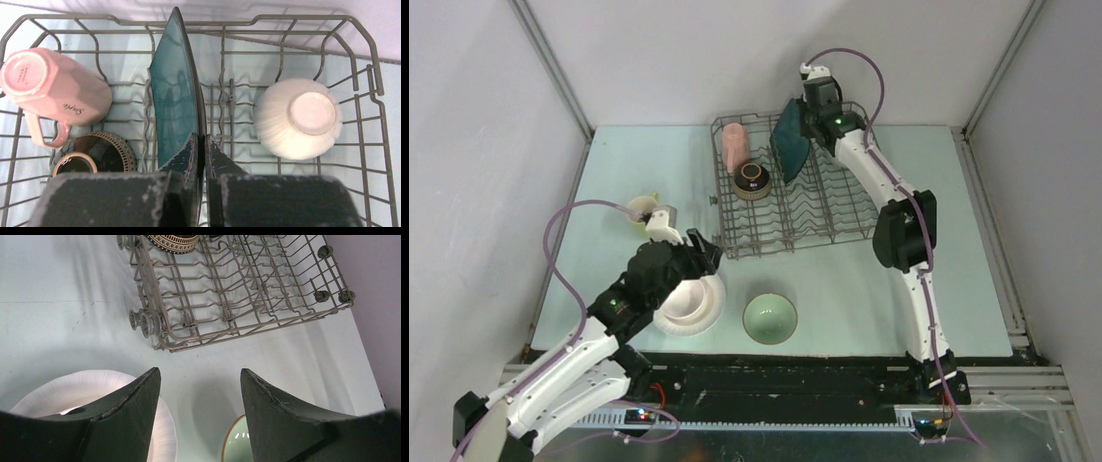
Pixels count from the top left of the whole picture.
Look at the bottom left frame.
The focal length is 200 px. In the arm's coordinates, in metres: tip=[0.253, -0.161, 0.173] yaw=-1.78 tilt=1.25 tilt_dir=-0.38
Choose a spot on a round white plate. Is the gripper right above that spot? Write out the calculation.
Round white plate: pixel (85, 386)
Going straight down, the gripper lands at: (146, 394)
Gap right in the picture ≈ -0.077 m
Gap up in the picture ≈ 0.001 m
Picture right, in the arm's axes = (cos(yaw), sin(yaw)) = (cos(-1.78), sin(-1.78)) = (-0.208, -0.978)
Picture up, in the arm's axes = (-sin(yaw), cos(yaw)) = (0.978, -0.208)
Move = gap right · picture right + gap up · picture up = -0.077 · (-0.208, -0.978) + 0.001 · (0.978, -0.208) = (0.017, 0.075) m
Goal = tip + move = (0.253, -0.161) + (0.017, 0.075) = (0.270, -0.086) m
Length of the move = √(0.017² + 0.075²) = 0.077 m
Lined up (within 0.02 m)? 0.077 ≥ 0.02, so no
